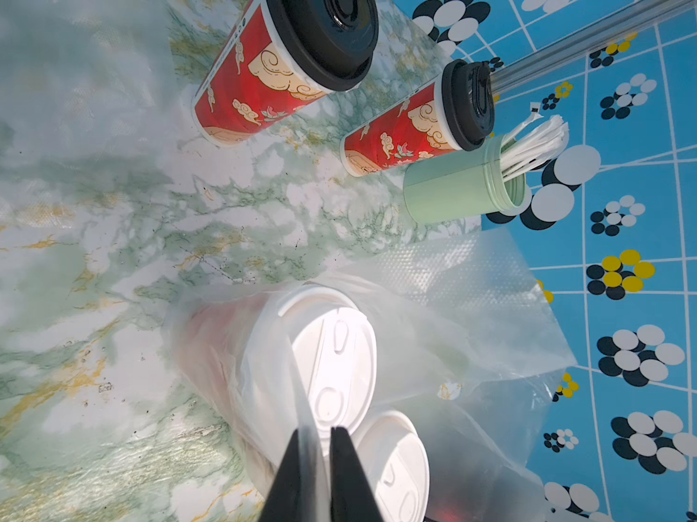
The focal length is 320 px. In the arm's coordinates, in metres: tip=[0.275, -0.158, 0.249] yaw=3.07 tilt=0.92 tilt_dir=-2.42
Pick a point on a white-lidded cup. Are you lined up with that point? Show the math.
White-lidded cup: pixel (391, 452)
Where the gripper would land if lowered vertically: (126, 360)
Error right in the image: about 0.101 m
Error up in the image: about -0.041 m
Image right, in the arm's axes = (cos(yaw), sin(yaw)) = (cos(3.07), sin(3.07)) = (-0.997, 0.072)
Image up, in the arm's axes = (-sin(yaw), cos(yaw)) = (-0.072, -0.997)
Move = error right * image right + error up * image up = 0.101 * (-0.997, 0.072) + (-0.041) * (-0.072, -0.997) = (-0.098, 0.048) m
Target = tip + move = (0.275, -0.158) + (-0.098, 0.048) = (0.177, -0.110) m
Length of the move = sqrt((-0.098)^2 + 0.048^2) = 0.109 m
Lined up (within 0.02 m)? 0.109 >= 0.02, so no
